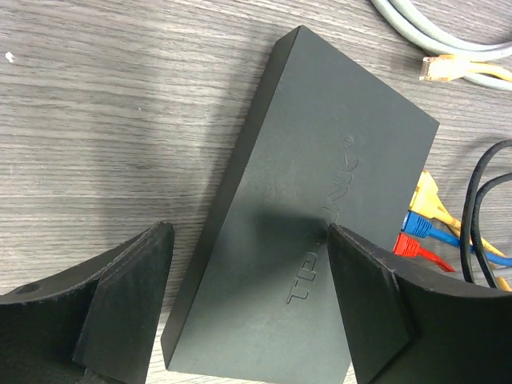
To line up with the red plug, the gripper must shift right.
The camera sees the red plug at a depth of seven inches.
